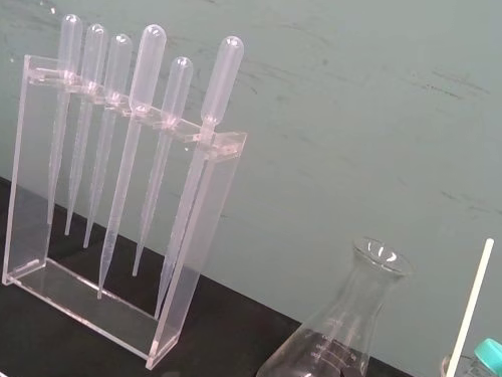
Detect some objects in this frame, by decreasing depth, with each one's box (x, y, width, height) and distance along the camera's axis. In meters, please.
1. clear acrylic pipette stand: [2, 55, 244, 314], 0.352 m
2. clear plastic pipette: [47, 14, 35, 210], 0.259 m
3. clear plastic pipette: [65, 24, 42, 211], 0.256 m
4. clear plastic pipette: [83, 34, 50, 214], 0.245 m
5. clear plastic pipette: [133, 57, 60, 218], 0.233 m
6. clear plastic pipette: [97, 25, 69, 274], 0.232 m
7. clear plastic pipette: [155, 36, 89, 282], 0.227 m

